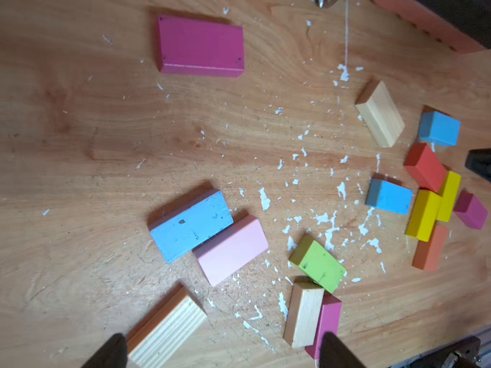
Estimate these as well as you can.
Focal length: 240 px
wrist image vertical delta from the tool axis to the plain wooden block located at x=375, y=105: 7 cm up
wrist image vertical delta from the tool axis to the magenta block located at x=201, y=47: 11 cm up
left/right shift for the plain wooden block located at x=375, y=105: 15 cm to the right
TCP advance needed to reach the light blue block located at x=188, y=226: 9 cm
